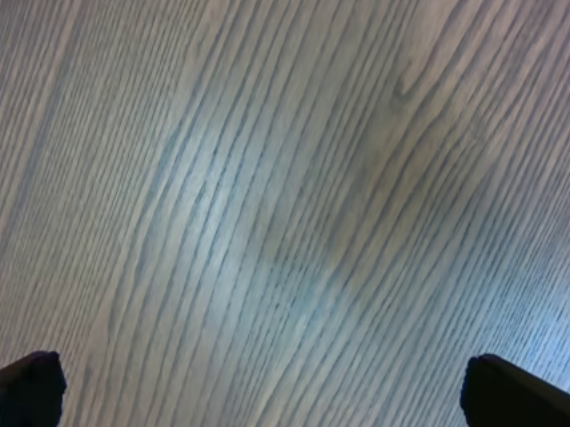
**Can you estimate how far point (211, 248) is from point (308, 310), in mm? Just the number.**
74

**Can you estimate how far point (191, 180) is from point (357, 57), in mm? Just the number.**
128

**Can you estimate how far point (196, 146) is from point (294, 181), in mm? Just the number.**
67

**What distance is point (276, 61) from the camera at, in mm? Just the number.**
267

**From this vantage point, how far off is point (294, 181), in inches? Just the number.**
10.7

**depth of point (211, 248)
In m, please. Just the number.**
0.278

